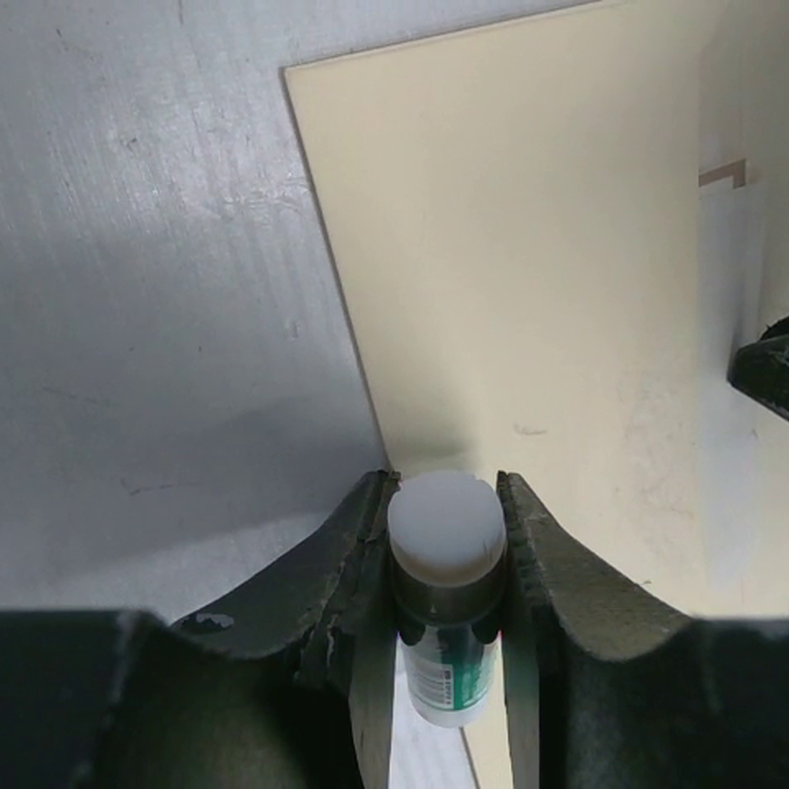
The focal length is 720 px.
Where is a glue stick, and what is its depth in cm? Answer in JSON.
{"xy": [446, 526], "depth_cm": 10.6}
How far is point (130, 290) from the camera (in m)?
0.119
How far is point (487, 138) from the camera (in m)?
0.142
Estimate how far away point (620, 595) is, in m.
0.083
